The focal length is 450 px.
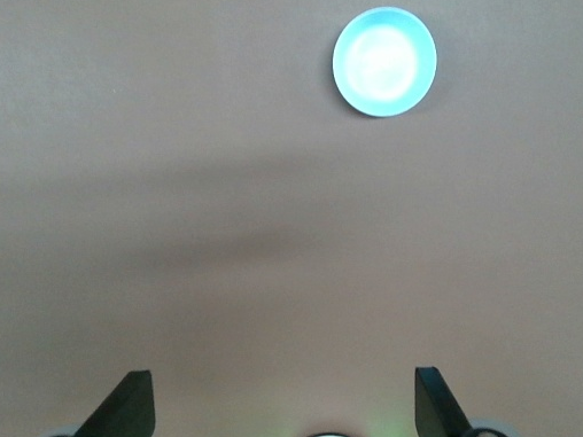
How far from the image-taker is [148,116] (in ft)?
1.928

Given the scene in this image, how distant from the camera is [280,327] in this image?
659 mm

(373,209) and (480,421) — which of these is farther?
(480,421)

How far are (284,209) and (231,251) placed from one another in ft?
0.322

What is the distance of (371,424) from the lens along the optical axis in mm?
694

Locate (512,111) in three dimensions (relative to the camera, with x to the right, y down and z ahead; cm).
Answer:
(28.0, -13.5, 54.5)

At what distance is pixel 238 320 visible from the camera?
66.1 centimetres

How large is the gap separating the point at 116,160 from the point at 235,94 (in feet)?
0.613

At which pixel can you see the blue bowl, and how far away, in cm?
(385, 63), 54.1 cm

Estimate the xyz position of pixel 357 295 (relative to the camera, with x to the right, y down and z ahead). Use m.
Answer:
(0.095, 0.110, 0.633)

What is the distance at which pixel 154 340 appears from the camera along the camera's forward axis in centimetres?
68.3

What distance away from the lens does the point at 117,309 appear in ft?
2.207

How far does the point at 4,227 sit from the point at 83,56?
0.900ft

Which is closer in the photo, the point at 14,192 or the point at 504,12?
the point at 504,12

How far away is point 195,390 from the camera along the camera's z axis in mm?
703

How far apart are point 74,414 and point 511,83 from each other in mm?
818

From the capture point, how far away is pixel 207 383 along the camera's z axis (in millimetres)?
697

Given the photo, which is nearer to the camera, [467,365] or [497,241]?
[497,241]
